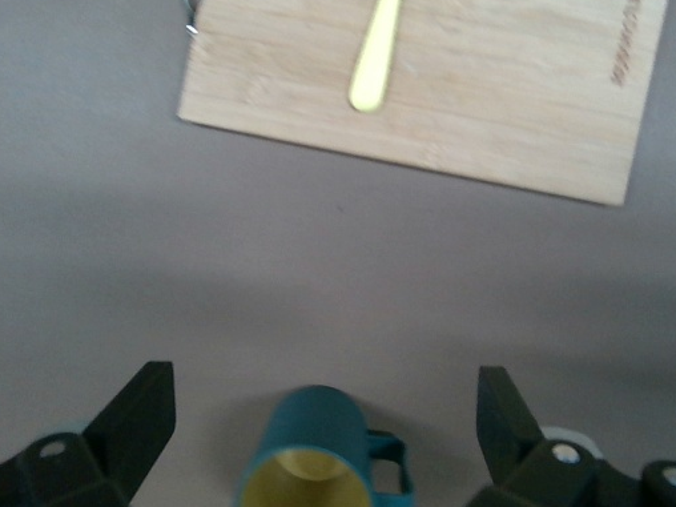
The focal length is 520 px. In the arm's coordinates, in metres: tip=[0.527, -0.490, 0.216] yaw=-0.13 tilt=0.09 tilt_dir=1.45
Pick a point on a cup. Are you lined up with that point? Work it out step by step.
Cup: pixel (317, 465)
Spot straight below the gripper: (347, 281)
Offset right in the picture ~ -0.025 m
Offset up in the picture ~ -0.138 m
Picture right, in the arm's axes = (cos(yaw), sin(yaw)) = (cos(-0.13), sin(-0.13)) = (0.992, -0.130)
Picture up, in the arm's axes = (-sin(yaw), cos(yaw)) = (0.130, 0.992)
Move = offset right * picture right + offset up * picture up = -0.025 * (0.992, -0.130) + (-0.138) * (0.130, 0.992) = (-0.043, -0.134) m
Goal = tip + move = (0.527, -0.490) + (-0.043, -0.134) = (0.484, -0.624) m
Distance to move = sqrt((-0.043)**2 + (-0.134)**2) = 0.141 m
Lined up (within 0.02 m)? 0.141 >= 0.02, so no
